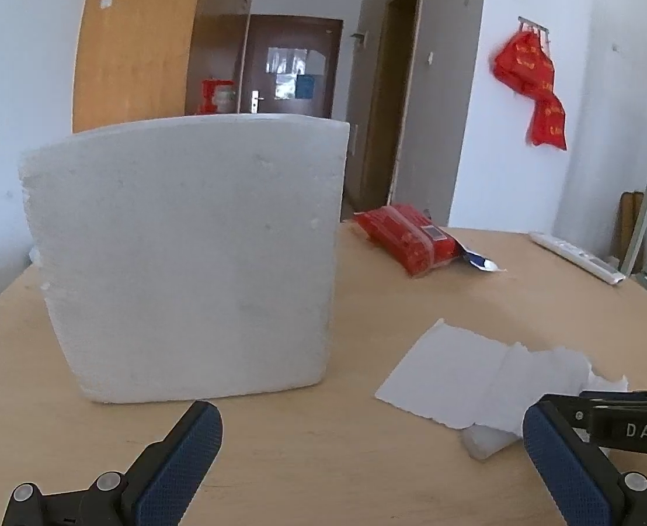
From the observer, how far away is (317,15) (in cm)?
328.9

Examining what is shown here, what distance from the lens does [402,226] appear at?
417mm

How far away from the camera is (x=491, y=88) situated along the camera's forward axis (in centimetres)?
141.6

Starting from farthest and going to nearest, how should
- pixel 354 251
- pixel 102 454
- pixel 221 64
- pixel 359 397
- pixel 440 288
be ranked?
pixel 221 64
pixel 354 251
pixel 440 288
pixel 359 397
pixel 102 454

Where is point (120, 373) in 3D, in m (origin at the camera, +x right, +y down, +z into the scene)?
(-0.124, 0.061, 0.183)

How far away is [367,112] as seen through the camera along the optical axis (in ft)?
9.920

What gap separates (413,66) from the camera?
2030mm

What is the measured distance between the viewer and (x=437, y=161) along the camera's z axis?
1781 millimetres

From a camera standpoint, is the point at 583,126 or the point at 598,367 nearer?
the point at 598,367

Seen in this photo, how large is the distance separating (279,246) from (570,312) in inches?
13.33

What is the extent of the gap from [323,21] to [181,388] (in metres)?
4.161

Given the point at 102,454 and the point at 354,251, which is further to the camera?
the point at 354,251

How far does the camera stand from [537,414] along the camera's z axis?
3.33 inches

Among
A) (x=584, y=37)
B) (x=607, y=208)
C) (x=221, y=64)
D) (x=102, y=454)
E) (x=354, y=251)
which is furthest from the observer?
(x=221, y=64)

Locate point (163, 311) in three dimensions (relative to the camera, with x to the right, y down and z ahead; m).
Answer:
(-0.084, 0.023, 0.175)

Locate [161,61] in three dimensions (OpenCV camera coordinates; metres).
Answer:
(-0.730, -0.888, 1.281)

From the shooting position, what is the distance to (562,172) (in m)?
1.636

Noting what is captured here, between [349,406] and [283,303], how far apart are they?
77 millimetres

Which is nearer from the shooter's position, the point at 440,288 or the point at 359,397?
the point at 359,397

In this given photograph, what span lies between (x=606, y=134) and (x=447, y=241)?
6.784 ft

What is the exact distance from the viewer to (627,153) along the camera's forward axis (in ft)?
5.344

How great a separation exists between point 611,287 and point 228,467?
0.544 m
